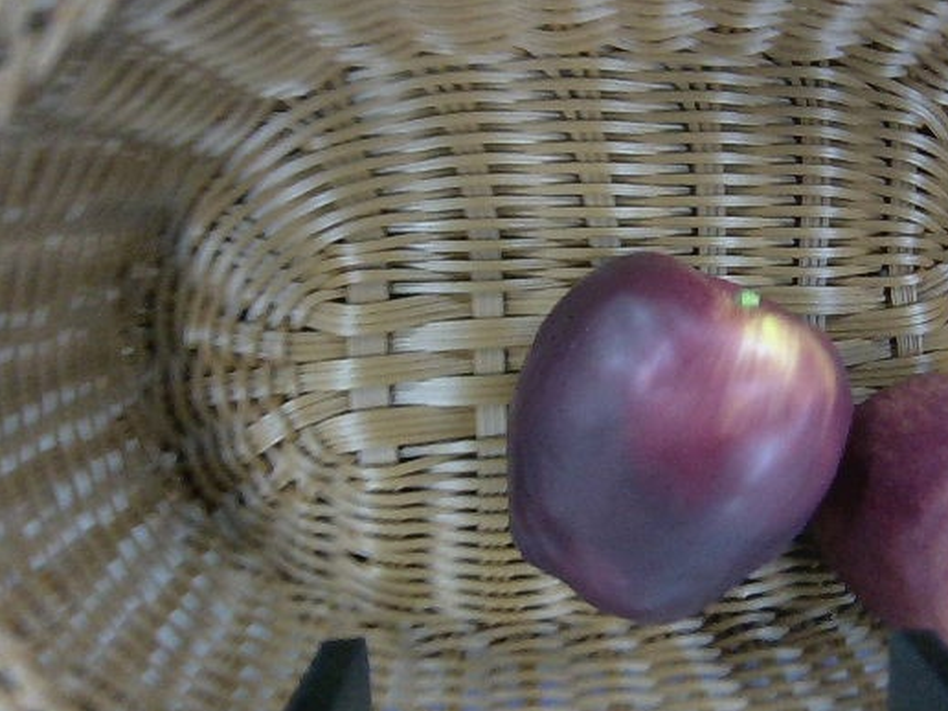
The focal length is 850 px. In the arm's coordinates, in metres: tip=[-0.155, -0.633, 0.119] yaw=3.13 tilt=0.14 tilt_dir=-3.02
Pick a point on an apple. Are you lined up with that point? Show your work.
Apple: at (680, 414)
Spot straight below the gripper: (591, 585)
Offset right in the image ≈ 0.017 m
Offset up in the image ≈ 0.041 m
Image right, in the arm's axes = (cos(yaw), sin(yaw)) = (cos(3.13), sin(3.13)) = (-1.000, 0.012)
Image up, in the arm's axes = (-sin(yaw), cos(yaw)) = (-0.012, -1.000)
Move = offset right × image right + offset up × image up = 0.017 × (-1.000, 0.012) + 0.041 × (-0.012, -1.000) = (-0.017, -0.041) m
Target = tip + move = (-0.155, -0.633) + (-0.017, -0.041) = (-0.172, -0.674) m
Length of the move = √((-0.017)² + (-0.041)²) = 0.044 m
Lined up (within 0.02 m)? 0.044 ≥ 0.02, so no
